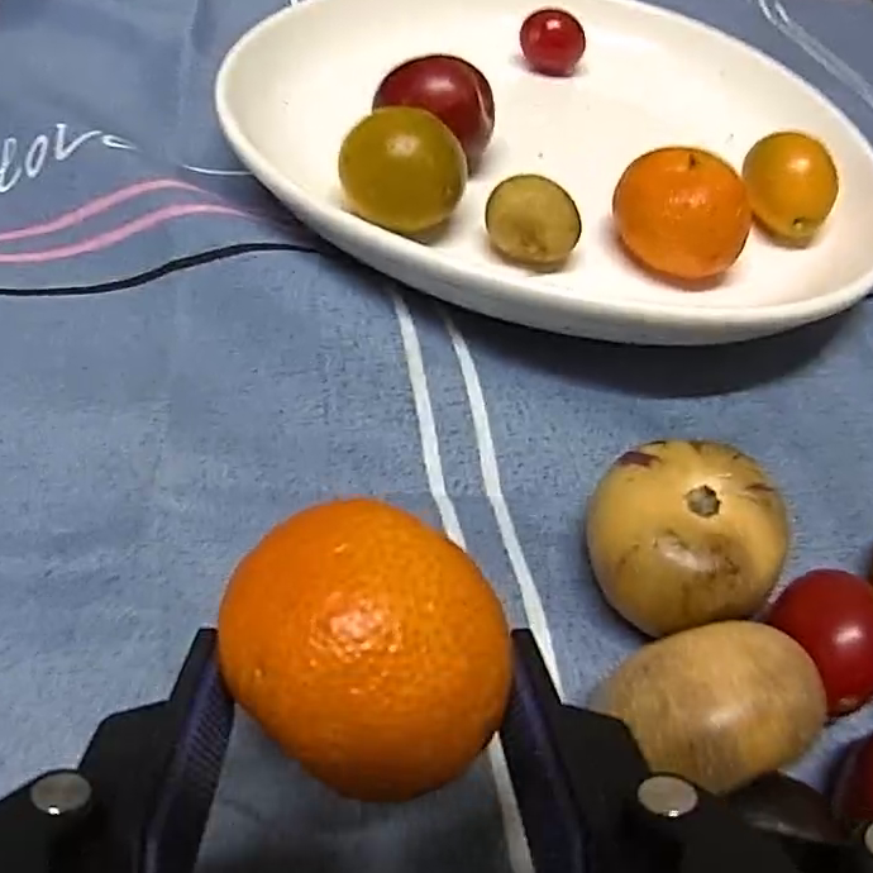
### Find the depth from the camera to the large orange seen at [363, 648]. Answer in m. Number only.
0.09

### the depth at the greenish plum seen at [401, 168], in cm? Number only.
21

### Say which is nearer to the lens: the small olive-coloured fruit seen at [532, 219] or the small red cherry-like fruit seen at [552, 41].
small olive-coloured fruit

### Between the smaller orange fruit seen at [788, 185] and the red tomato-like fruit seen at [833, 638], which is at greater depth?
smaller orange fruit

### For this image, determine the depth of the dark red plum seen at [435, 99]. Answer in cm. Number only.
23

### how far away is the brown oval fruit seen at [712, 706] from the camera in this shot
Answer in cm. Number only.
11

